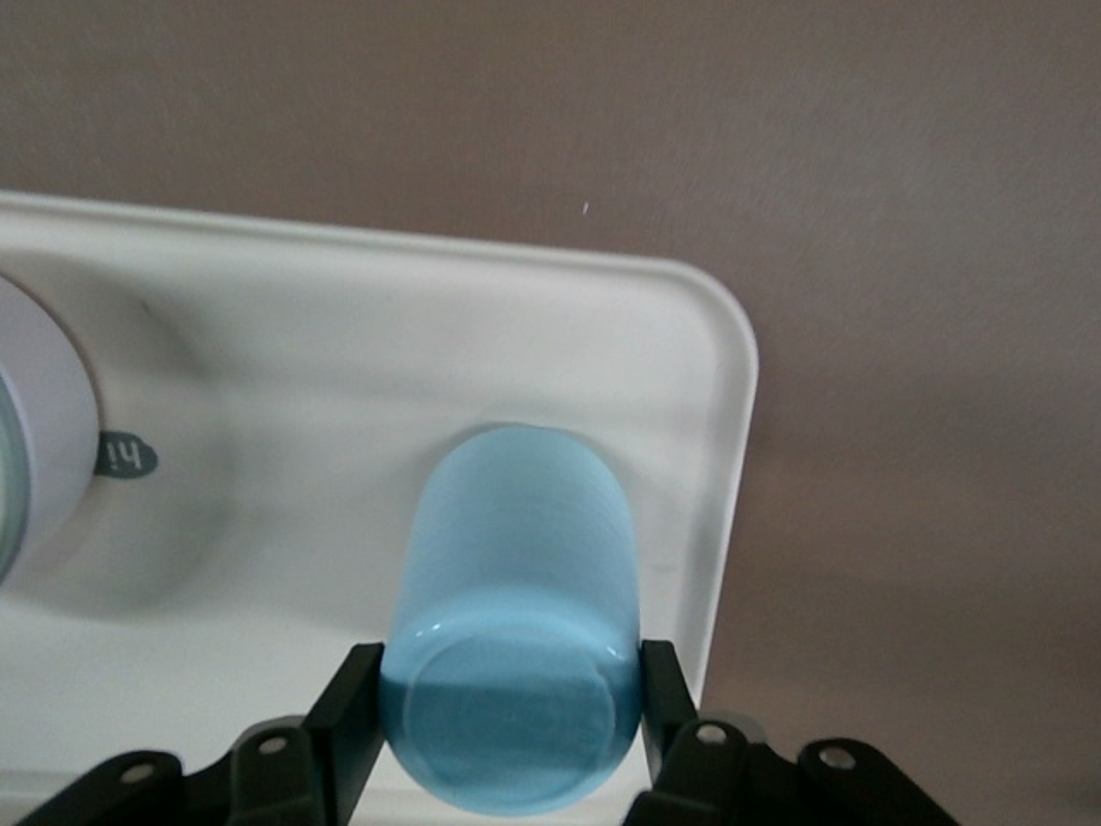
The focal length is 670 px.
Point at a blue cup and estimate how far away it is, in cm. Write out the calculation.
Position in the image: (511, 635)
Edge pixels: (394, 620), (639, 620)
Apparent span = 639 − 394 = 245 px
Physical span ≈ 5.2 cm
Distance = focal length × physical span / apparent span = 670 × 5.2 / 245 = 14.2 cm
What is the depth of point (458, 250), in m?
0.200
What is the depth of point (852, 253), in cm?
20.8
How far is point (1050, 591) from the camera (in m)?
0.241
